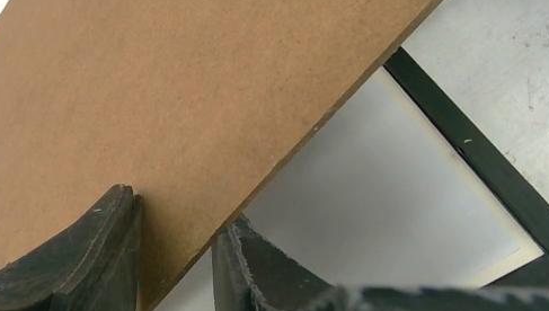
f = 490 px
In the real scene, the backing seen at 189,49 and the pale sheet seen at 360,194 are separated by 19.0 centimeters, point to point.
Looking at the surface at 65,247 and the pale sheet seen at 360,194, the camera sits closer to the surface at 65,247.
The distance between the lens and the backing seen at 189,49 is 15.1 centimeters.
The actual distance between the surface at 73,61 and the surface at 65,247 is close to 14.8 centimeters.
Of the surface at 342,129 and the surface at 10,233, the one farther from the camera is the surface at 342,129.
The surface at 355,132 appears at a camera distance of 33.1 centimeters.
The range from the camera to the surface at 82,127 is 18.7 centimeters.
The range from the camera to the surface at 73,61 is 21.4 centimeters.
